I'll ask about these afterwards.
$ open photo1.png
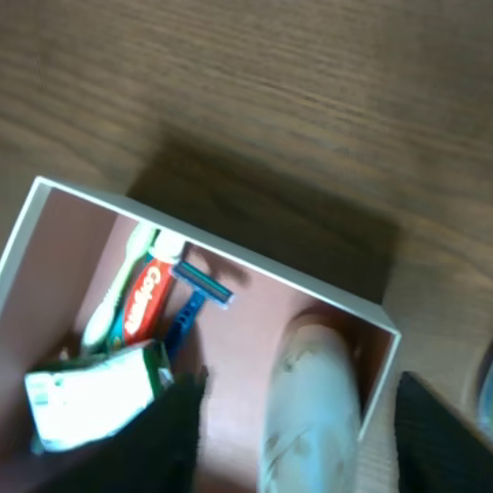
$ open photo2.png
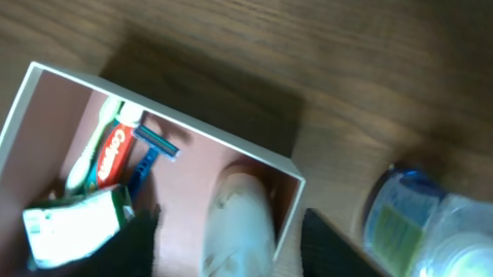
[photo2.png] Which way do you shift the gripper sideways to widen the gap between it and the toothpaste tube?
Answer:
right
